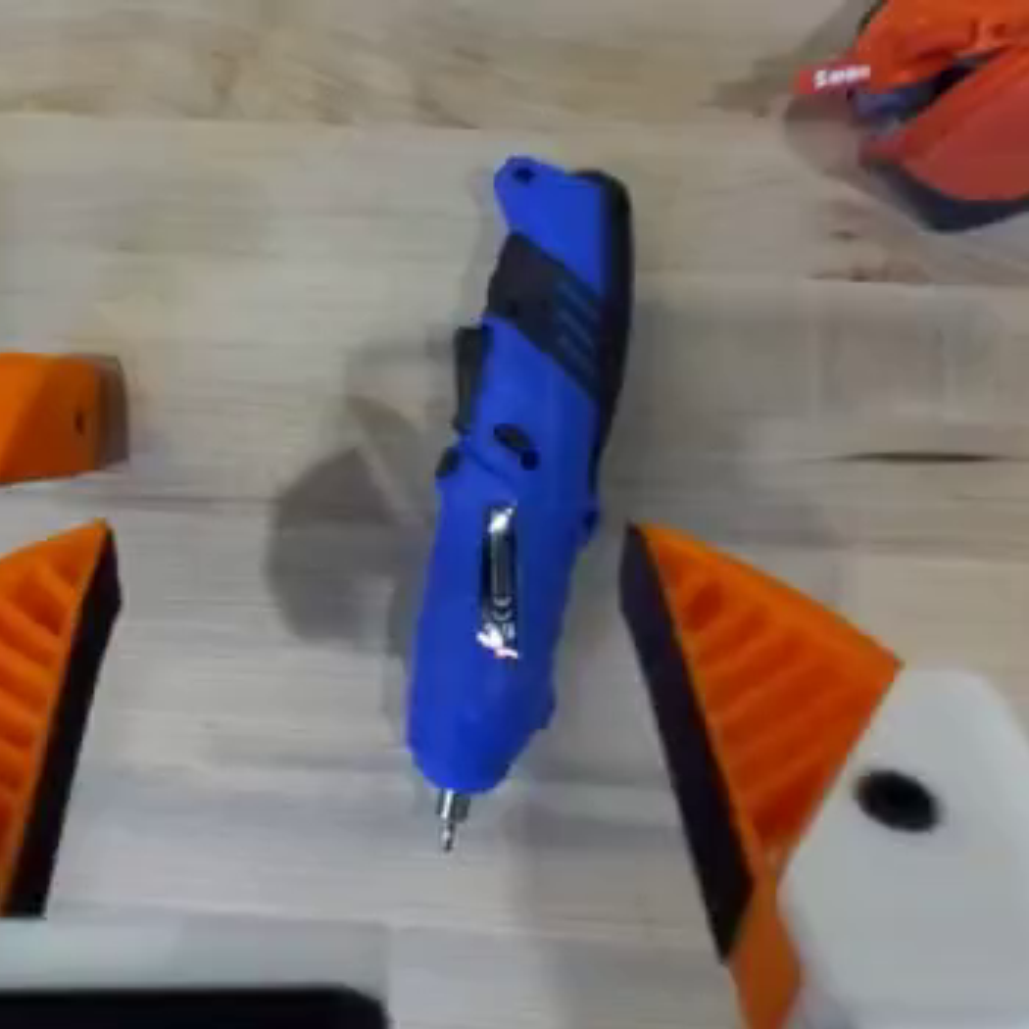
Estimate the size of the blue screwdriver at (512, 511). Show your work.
True span ~ 21.8 cm
Opposite edges: (461, 820), (569, 170)
Span in the image = sqrt((569 - 461)**2 + (820 - 170)**2) = 659 px
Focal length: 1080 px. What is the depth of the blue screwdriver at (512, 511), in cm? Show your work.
Distance from the camera = focal length * true span / span in the image = 1080 * 21.8 / 659 = 35.7 cm
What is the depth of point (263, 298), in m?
0.376
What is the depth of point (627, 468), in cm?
37.4
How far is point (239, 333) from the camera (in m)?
0.377
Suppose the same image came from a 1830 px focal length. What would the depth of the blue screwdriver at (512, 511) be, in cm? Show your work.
Distance from the camera = focal length * true span / span in the image = 1830 * 21.8 / 659 = 60.5 cm
